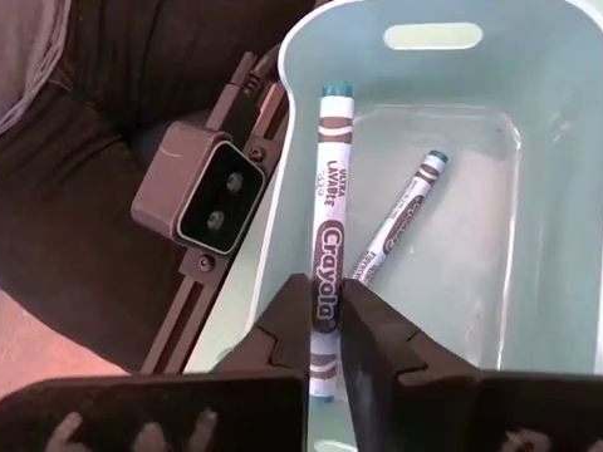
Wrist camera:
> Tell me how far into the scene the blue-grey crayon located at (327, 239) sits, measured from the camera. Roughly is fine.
10 centimeters
